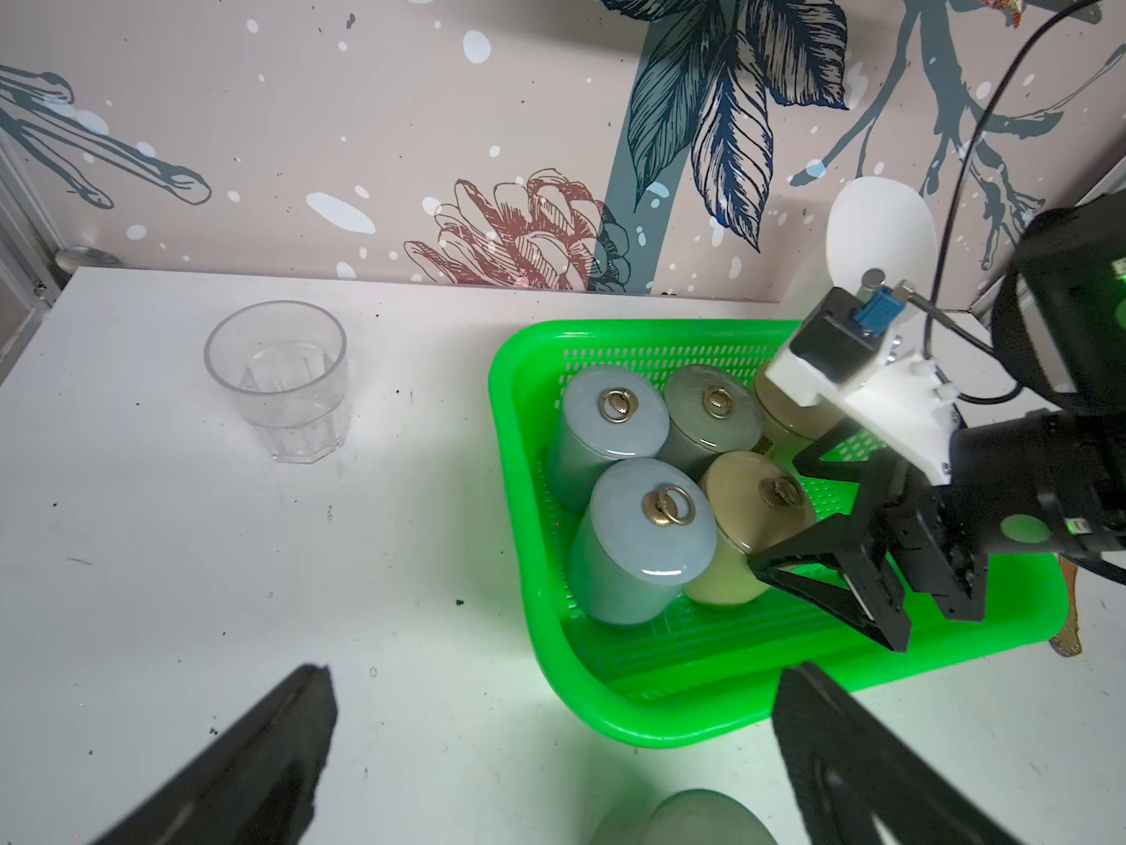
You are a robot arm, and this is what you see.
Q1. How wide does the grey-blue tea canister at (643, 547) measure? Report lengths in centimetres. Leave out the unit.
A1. 7.1

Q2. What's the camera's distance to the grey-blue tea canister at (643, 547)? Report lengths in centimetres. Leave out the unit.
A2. 25.7

